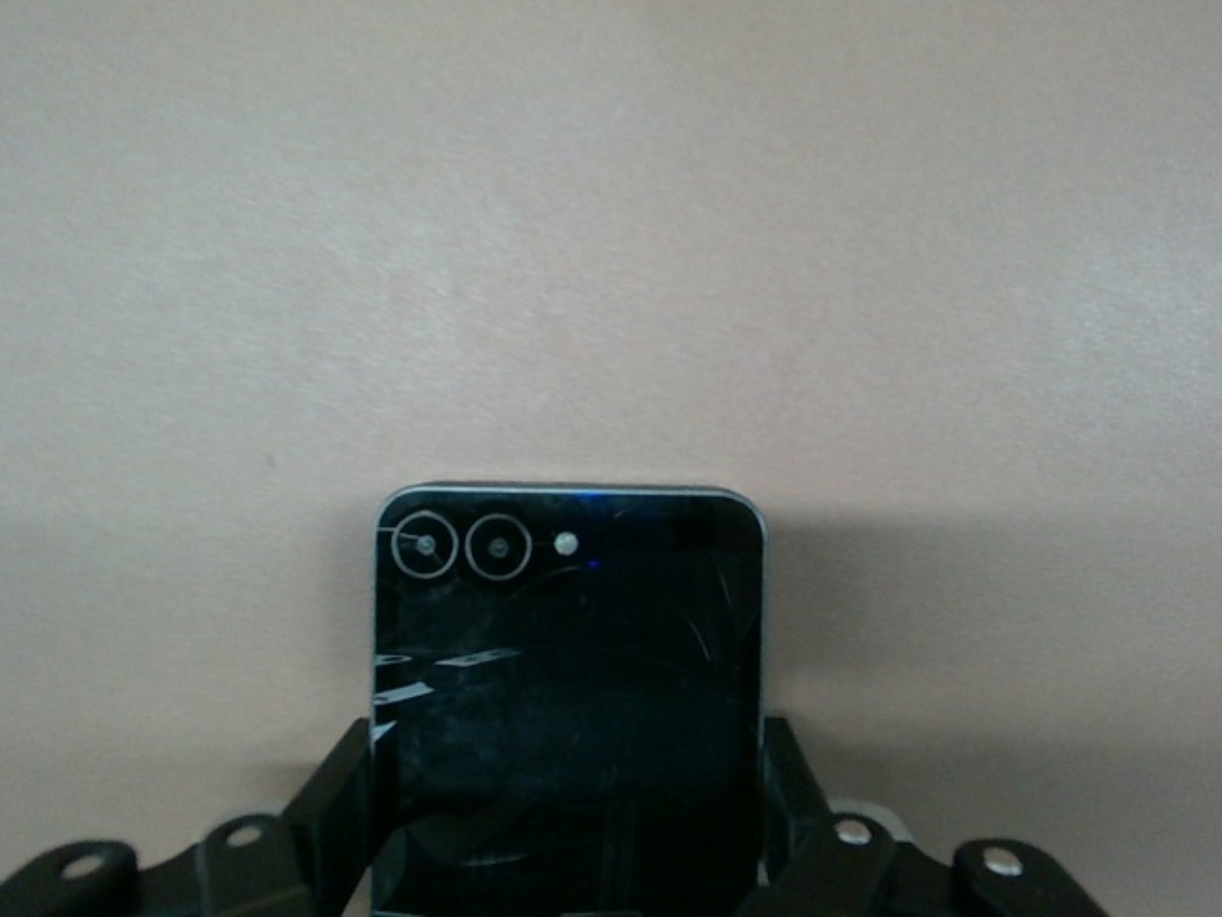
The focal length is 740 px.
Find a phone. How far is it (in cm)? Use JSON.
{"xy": [566, 721], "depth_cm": 12.6}
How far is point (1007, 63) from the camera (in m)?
0.149
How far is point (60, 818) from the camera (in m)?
0.150
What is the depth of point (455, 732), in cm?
12.6
